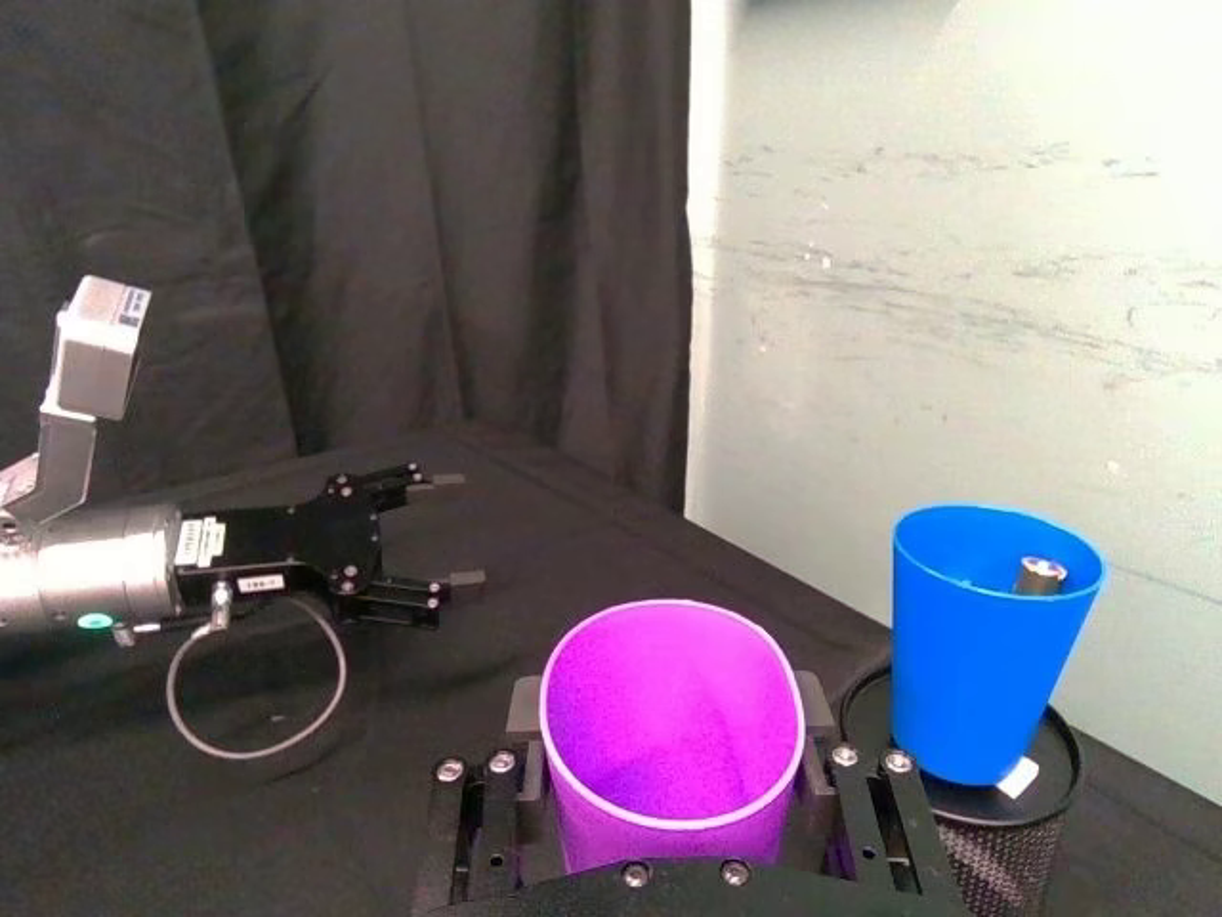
Give an estimate of the overall length of the blue cup seen at 982,650. My estimate is 3.7 inches.
Please tell me the depth of the blue cup seen at 982,650 as seen from the camera. I'd say 8.8 inches.
